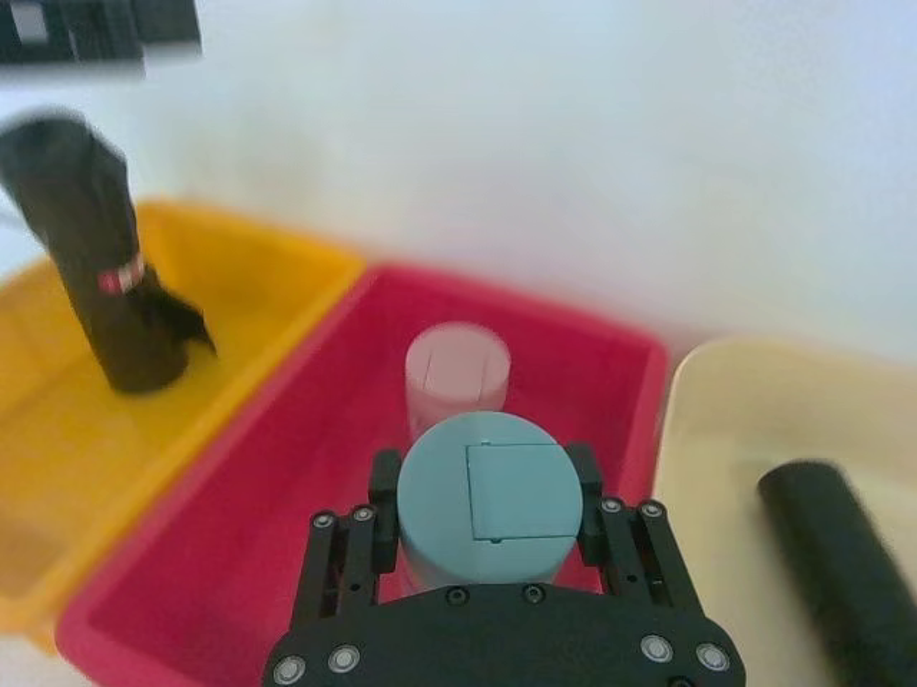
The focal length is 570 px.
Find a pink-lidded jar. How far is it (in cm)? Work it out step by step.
Pixel: (456, 372)
Endpoints: (405, 383), (510, 374)
Span in pixels = sqrt((510 - 405)^2 + (383 - 374)^2) = 105 px
True span ≈ 5.0 cm
Depth = focal length * true span / span in pixels = 570 * 5.0 / 105 = 27.1 cm
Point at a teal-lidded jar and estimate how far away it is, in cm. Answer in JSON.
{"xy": [487, 491], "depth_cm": 14.8}
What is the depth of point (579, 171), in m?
0.30
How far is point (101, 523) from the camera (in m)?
0.22
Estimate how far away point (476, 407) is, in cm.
26.1
